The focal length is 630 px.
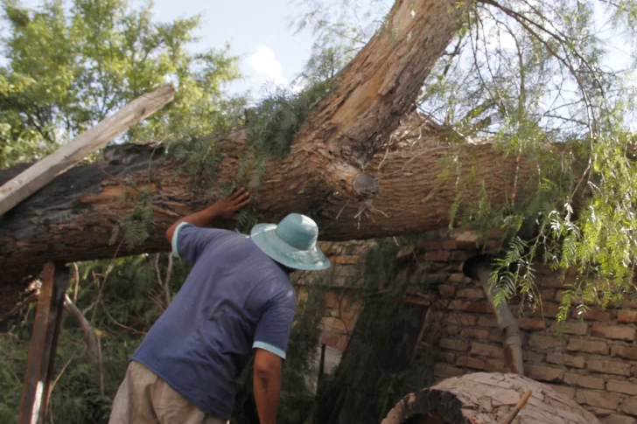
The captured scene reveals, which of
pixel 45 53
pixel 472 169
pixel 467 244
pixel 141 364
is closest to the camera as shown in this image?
pixel 141 364

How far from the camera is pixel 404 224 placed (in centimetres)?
420

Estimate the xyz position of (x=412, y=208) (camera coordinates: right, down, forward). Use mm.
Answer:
(610, -23, 4109)

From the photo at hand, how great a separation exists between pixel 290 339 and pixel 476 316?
167 centimetres

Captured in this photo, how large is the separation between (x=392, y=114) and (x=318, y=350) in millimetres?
2728

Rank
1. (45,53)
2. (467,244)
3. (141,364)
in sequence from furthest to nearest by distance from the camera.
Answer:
(45,53) > (467,244) > (141,364)

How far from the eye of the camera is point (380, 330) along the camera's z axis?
551 centimetres

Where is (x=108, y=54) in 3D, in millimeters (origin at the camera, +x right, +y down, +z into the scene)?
(-4307, -3237, 13023)

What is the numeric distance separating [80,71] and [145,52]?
1.45 metres

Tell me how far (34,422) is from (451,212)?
3.20m

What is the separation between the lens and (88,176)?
171 inches

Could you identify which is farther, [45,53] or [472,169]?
[45,53]

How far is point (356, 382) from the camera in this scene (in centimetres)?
517

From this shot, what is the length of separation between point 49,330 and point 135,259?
12.4ft

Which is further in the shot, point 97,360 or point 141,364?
point 97,360

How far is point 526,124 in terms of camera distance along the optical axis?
12.3 feet

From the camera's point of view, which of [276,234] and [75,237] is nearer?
[276,234]

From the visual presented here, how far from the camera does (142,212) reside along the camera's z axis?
4.07 m

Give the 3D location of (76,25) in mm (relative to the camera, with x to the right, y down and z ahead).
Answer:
(-4898, -3773, 12828)

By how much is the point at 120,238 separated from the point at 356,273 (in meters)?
2.43

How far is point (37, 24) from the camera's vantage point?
1280 cm

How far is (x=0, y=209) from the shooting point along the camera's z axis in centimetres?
416

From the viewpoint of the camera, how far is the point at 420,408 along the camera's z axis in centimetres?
327
